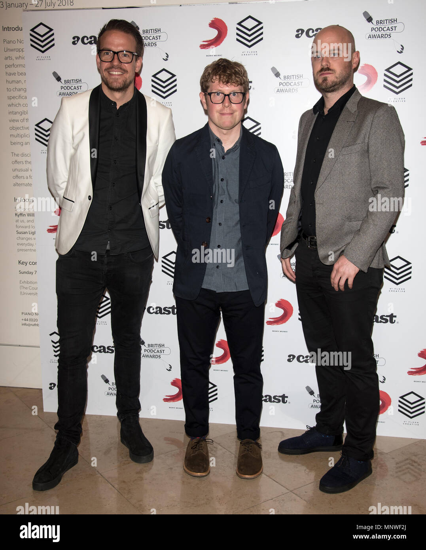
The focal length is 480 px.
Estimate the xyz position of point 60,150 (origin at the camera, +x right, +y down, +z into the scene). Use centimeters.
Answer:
(-86, -70, 273)

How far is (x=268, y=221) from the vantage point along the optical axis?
2832 millimetres

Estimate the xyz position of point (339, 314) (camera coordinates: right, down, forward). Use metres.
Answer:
(0.68, 0.21, 2.58)

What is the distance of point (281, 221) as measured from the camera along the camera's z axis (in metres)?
3.23

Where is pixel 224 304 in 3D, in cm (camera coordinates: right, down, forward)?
(7, 17, 268)

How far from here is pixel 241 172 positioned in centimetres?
260

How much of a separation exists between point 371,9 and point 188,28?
1116 millimetres

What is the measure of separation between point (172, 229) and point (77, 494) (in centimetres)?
153

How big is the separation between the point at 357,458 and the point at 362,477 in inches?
4.7

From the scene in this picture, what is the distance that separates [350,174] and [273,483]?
173 centimetres

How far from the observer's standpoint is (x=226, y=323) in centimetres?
278

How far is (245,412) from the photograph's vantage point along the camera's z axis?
2.81 meters

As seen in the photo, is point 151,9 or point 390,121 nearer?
point 390,121

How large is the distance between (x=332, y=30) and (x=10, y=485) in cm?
299

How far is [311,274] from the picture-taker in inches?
107

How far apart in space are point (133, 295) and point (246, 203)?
2.81 ft

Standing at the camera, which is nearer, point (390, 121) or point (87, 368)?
point (390, 121)

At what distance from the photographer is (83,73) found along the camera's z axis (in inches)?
127

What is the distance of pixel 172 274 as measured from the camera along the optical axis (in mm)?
3354

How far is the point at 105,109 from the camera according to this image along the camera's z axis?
2.70 metres
